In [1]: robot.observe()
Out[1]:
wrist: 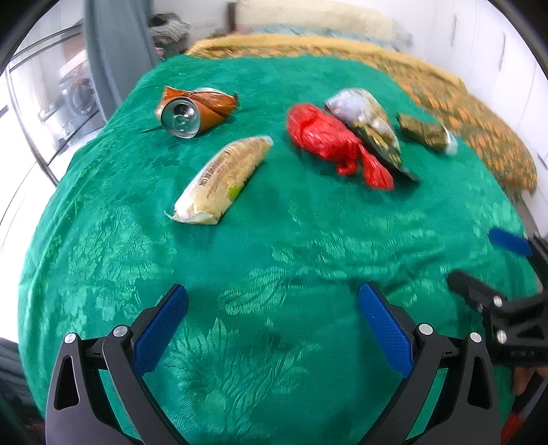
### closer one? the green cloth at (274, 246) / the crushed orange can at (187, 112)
That would be the green cloth.

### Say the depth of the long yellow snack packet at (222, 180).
The depth is 0.136 m.

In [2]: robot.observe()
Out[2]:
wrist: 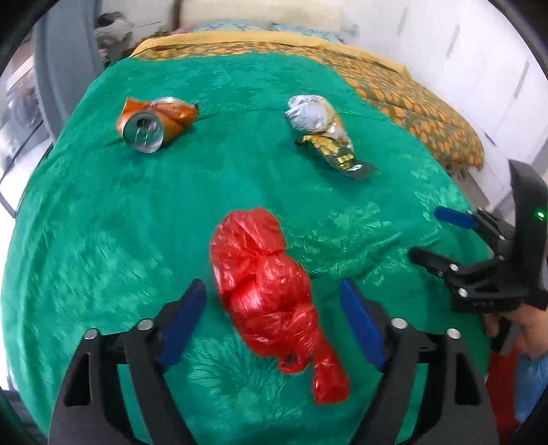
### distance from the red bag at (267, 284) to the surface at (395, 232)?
Around 0.143 m.

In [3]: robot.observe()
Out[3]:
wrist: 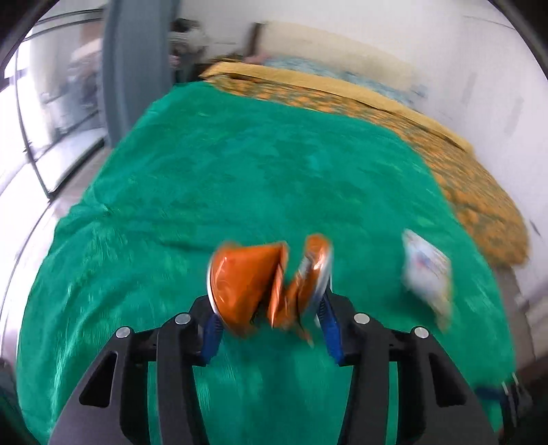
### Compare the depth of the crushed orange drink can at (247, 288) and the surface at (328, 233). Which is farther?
The surface at (328, 233) lies farther out.

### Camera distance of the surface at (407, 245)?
Its depth is about 0.195 m.

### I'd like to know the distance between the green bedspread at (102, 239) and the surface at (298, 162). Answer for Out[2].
About 0.195 m, straight-line.

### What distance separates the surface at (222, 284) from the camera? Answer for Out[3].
0.091 m or so.

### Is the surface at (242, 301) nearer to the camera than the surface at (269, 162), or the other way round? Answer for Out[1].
Going with the surface at (242, 301).

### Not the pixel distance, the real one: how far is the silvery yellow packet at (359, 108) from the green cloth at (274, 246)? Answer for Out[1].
Somewhere around 0.158 m.

